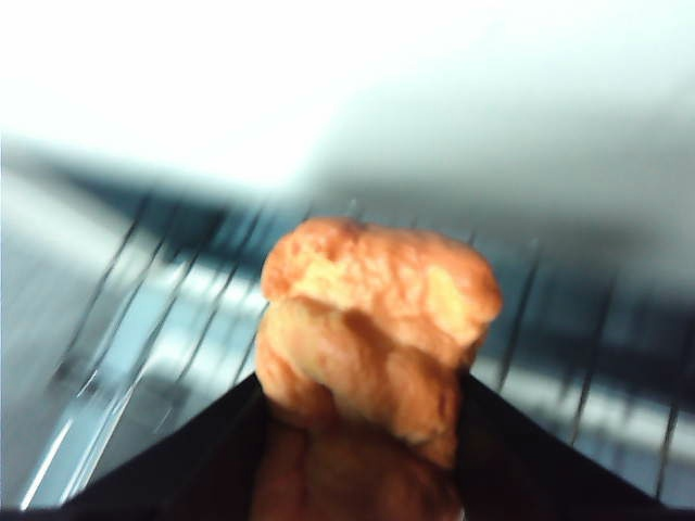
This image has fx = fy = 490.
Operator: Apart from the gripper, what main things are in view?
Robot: Lumpy orange-brown item, wire rack, pale surface
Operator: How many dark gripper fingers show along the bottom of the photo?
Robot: There are two dark gripper fingers.
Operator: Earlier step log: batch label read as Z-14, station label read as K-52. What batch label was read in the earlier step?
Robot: Z-14
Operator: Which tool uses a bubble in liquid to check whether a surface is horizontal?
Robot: A spirit level
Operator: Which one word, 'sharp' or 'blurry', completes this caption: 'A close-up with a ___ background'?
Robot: Blurry
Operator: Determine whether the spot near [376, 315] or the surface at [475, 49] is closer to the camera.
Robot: The spot near [376, 315], it seems.
